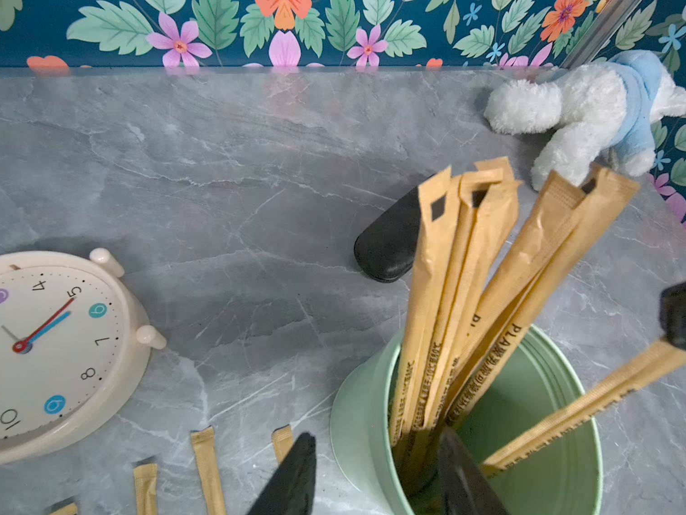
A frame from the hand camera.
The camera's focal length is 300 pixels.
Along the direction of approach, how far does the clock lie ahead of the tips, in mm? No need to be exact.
102 mm.
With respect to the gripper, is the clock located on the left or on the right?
Left.
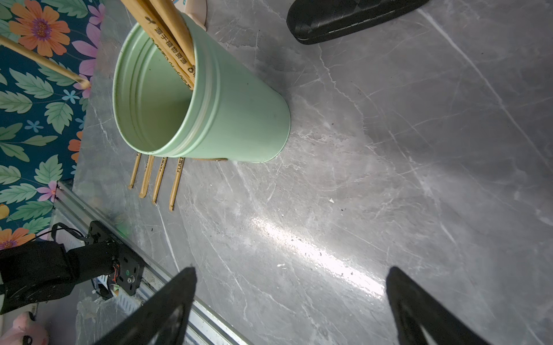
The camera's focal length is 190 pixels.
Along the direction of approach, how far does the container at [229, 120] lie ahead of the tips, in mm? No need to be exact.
96 mm.
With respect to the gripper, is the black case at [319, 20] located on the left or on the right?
Right.
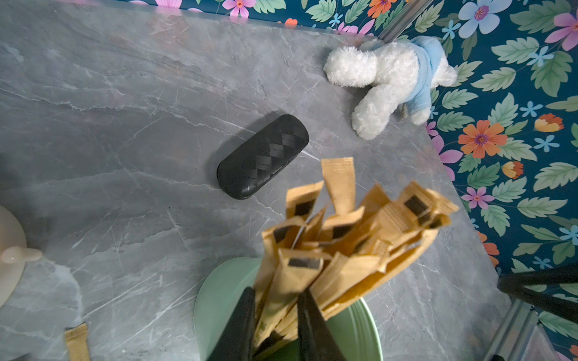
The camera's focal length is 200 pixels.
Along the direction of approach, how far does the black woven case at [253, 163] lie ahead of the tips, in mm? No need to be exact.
182 mm.
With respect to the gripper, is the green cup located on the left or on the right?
Right.
